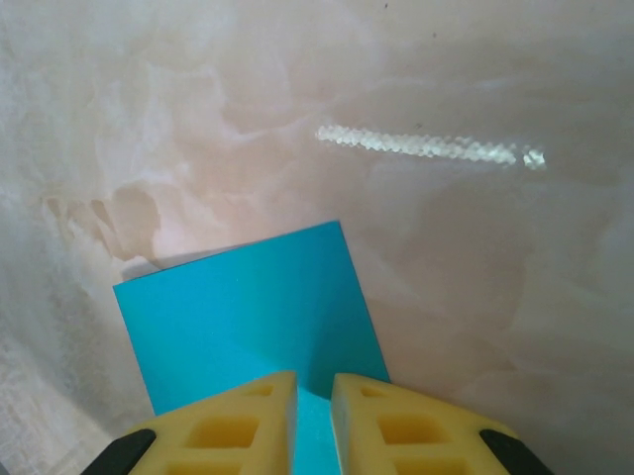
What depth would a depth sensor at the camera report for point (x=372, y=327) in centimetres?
about 8.4 centimetres
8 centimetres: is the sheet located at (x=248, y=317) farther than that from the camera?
yes
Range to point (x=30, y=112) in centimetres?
about 14.6 centimetres
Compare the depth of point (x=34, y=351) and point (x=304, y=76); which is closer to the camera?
point (x=304, y=76)
